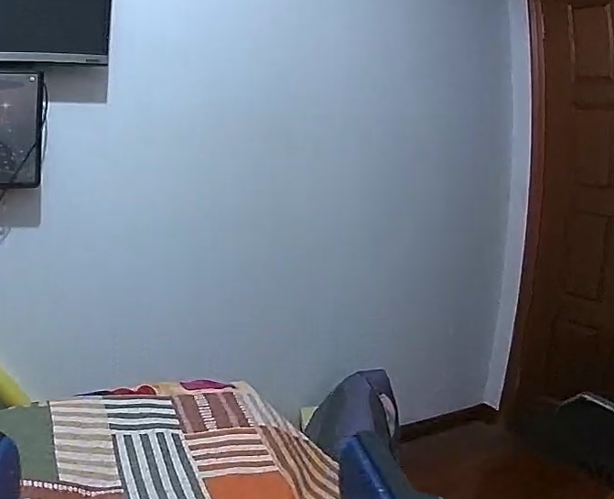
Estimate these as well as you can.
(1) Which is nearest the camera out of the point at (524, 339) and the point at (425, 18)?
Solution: point at (425, 18)
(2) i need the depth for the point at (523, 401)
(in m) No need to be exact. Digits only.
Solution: 2.3
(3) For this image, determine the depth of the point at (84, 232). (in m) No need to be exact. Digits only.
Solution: 1.4
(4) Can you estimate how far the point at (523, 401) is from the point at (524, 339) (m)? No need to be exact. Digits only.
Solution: 0.3
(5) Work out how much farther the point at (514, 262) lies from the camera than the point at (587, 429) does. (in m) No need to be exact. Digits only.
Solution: 2.2
